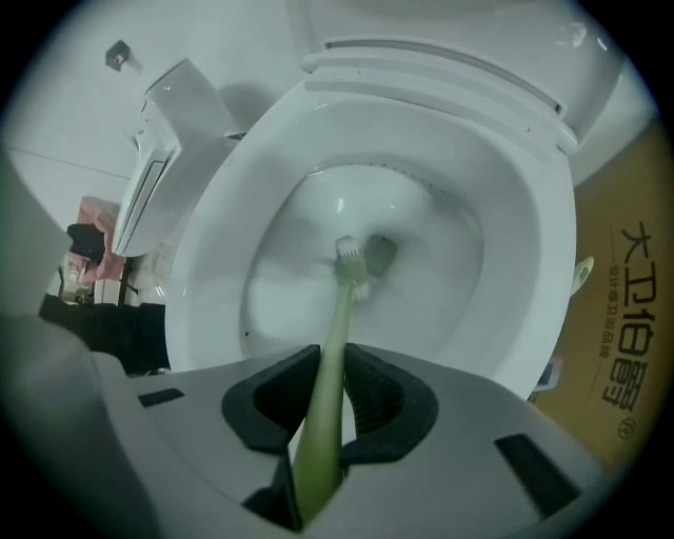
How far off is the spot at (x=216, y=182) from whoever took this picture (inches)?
5.8 in

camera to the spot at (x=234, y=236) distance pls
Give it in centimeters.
17.1 cm

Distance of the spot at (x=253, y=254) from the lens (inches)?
8.0 in

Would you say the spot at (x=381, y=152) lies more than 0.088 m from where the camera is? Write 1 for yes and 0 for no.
1

